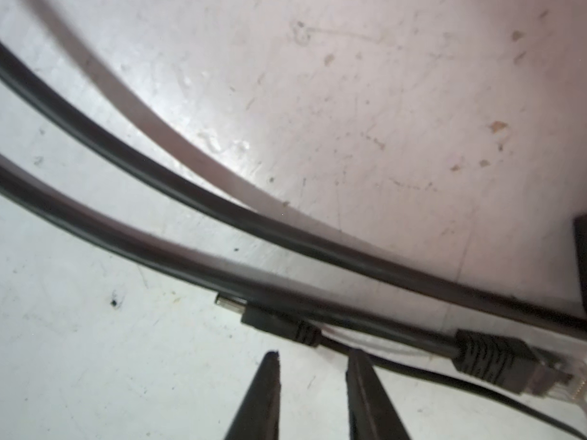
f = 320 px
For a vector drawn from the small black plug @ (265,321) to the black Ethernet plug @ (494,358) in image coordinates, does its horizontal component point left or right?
right

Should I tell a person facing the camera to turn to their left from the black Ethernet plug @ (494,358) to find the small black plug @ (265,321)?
no

